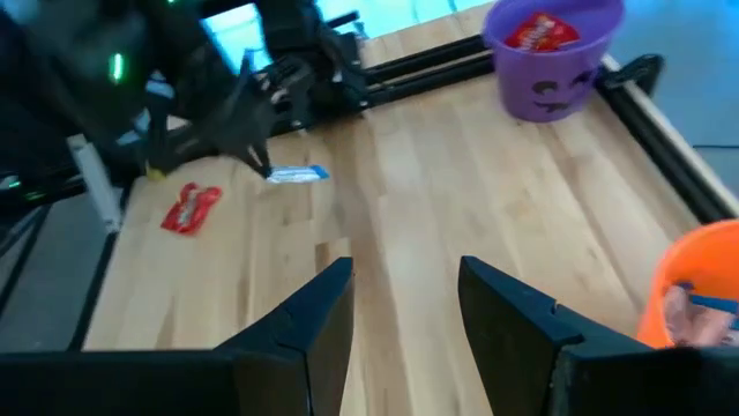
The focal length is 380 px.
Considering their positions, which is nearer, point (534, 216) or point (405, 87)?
point (534, 216)

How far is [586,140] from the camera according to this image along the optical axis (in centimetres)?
46.0

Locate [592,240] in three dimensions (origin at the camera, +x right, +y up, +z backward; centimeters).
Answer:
(22.6, -3.4, -39.0)

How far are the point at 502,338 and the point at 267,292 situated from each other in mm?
413

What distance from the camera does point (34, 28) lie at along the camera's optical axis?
213 millimetres

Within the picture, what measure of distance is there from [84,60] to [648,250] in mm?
492

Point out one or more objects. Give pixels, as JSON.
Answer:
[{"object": "bar", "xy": [298, 173]}]

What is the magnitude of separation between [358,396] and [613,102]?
0.462 metres

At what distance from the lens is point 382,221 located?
0.468 meters

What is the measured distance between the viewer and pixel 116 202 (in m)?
0.593

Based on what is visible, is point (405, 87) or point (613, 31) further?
point (405, 87)

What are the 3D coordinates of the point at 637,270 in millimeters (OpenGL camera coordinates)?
(255, -61, -363)

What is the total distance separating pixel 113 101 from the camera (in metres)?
0.246

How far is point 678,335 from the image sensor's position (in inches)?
11.56

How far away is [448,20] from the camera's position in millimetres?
663

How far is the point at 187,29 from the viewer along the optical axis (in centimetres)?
29.3

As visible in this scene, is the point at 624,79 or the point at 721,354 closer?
the point at 721,354

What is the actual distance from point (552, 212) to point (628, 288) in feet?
0.347
